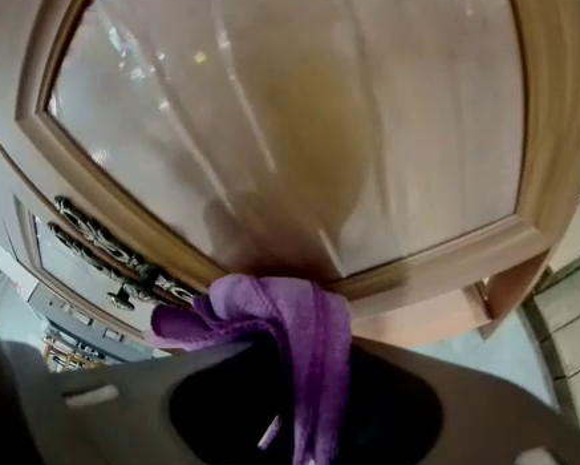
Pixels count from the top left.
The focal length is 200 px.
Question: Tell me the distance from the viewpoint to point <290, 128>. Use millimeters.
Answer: 71 millimeters

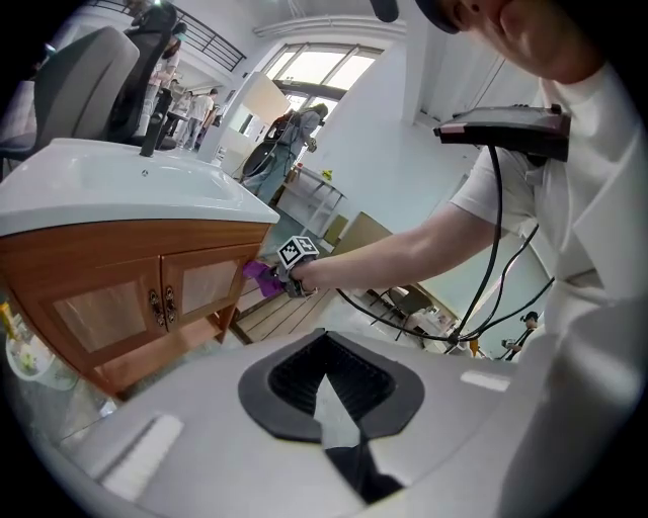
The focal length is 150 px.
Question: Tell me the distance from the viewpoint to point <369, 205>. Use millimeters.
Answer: 2380 millimeters

